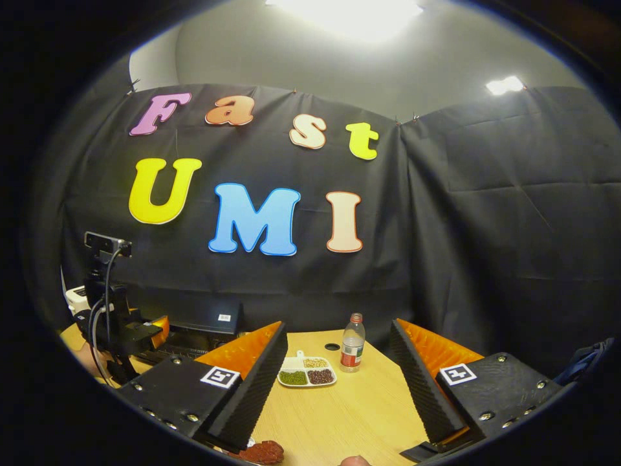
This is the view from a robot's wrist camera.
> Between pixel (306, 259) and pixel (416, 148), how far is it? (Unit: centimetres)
91.9 centimetres.
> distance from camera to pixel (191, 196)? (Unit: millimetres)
717 millimetres.
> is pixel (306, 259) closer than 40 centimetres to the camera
No.
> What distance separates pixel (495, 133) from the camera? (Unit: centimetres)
57.1 centimetres.
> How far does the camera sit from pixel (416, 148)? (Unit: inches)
38.7 inches.
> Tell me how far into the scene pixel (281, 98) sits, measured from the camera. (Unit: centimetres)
87.6 centimetres.
